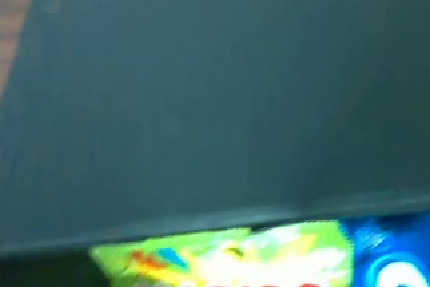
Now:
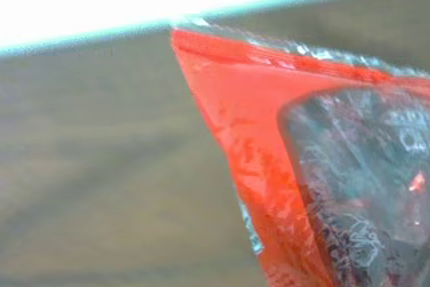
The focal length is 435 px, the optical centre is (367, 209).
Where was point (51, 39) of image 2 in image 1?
out of view
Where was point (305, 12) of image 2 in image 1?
out of view
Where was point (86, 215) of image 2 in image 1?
out of view
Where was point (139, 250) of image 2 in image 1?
out of view
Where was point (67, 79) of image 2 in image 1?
out of view
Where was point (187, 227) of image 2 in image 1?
out of view
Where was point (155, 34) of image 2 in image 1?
out of view
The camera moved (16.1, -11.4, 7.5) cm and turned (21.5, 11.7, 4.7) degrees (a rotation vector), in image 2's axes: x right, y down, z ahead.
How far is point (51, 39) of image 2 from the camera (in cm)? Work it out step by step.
Match in image 1: out of view, so can't triangulate
Estimated depth ≈ 20.6 cm
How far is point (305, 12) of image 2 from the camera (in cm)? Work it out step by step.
Match in image 1: out of view, so can't triangulate
Estimated depth ≈ 21.5 cm
